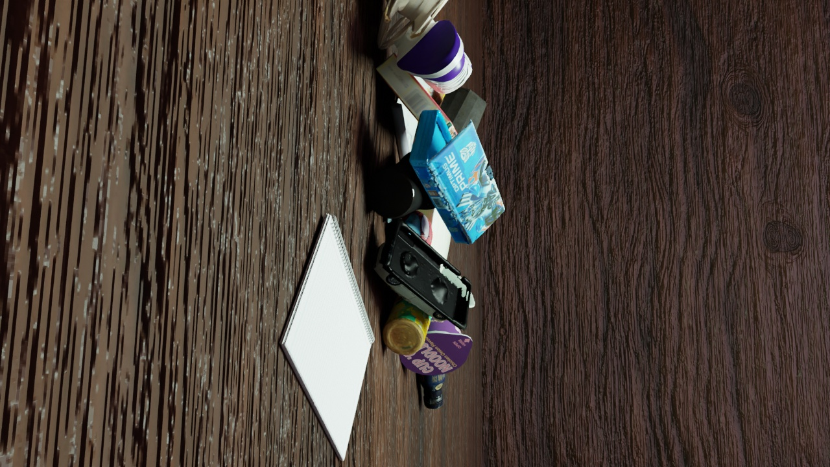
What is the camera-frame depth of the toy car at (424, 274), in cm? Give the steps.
Edge pixels: (379, 247), (467, 322)
Actual size across the line of sight ≈ 17.8 cm
Apparent size = √((467 - 379)² + (322 - 247)²) = 116 px
Focal length ≈ 600 px
Distance from the camera = focal length × actual size / apparent size = 600 × 17.8 / 116 = 92.1 cm
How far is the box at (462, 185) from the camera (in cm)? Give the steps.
Edge pixels: (422, 111), (489, 227)
Actual size across the line of sight ≈ 20.1 cm
Apparent size = √((489 - 422)² + (227 - 111)²) = 134 px
Distance from the camera = focal length × actual size / apparent size = 600 × 20.1 / 134 = 90.0 cm
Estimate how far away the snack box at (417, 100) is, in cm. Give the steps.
Edge pixels: (388, 57), (455, 135)
Actual size across the line of sight ≈ 16.5 cm
Apparent size = √((455 - 388)² + (135 - 57)²) = 103 px
Distance from the camera = focal length × actual size / apparent size = 600 × 16.5 / 103 = 96.1 cm
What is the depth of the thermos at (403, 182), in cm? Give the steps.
Edge pixels: (407, 154), (431, 209)
Actual size across the line of sight ≈ 9.4 cm
Apparent size = √((431 - 407)² + (209 - 154)²) = 60 px
Distance from the camera = focal length × actual size / apparent size = 600 × 9.4 / 60 = 94.0 cm
